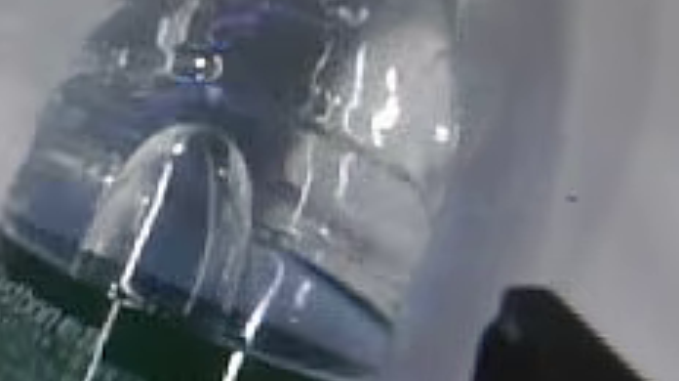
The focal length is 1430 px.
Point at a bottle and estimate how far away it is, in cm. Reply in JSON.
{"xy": [179, 306], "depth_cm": 18.5}
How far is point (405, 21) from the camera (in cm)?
20.0
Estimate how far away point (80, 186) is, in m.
0.19
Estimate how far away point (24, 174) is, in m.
0.21
